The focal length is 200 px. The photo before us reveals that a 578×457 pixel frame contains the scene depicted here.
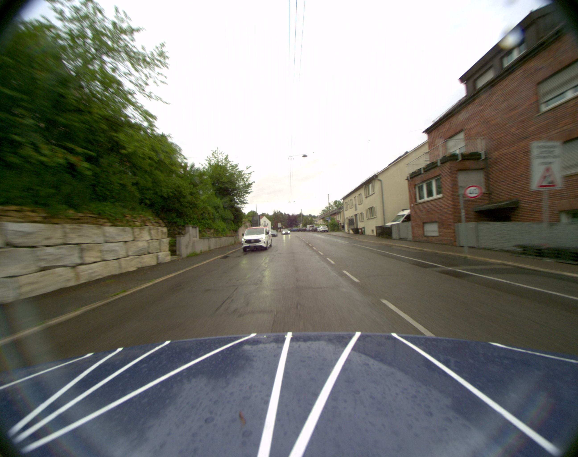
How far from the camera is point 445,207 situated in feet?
38.0

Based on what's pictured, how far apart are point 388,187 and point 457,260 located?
13932 mm

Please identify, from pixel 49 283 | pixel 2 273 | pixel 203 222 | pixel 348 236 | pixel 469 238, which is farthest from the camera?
pixel 348 236

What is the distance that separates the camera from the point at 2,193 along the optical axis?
18.6ft

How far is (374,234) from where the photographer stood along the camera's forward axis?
23076 millimetres

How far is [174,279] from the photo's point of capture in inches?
316

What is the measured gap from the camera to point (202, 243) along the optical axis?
15826mm

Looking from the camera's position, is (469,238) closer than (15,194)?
No

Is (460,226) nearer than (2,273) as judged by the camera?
No

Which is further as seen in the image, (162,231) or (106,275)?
(162,231)

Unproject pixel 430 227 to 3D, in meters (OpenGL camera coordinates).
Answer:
(9.17, 0.23, -13.31)

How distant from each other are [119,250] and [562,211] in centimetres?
1805

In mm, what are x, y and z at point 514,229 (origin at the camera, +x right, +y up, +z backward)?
(8981, 62, -8125)

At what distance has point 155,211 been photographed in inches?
600

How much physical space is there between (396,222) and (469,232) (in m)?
8.50

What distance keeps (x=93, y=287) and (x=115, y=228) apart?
280cm

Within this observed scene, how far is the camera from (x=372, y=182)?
76.3ft

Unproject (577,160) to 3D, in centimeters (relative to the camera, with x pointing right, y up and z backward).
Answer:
(1098, 266, -775)

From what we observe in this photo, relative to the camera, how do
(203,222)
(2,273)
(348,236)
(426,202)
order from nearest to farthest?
(2,273) < (426,202) < (203,222) < (348,236)

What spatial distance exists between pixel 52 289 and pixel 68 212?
3004 mm

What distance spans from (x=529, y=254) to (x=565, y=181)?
3.69m

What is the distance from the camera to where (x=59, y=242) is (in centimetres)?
637

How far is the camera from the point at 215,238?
1860cm
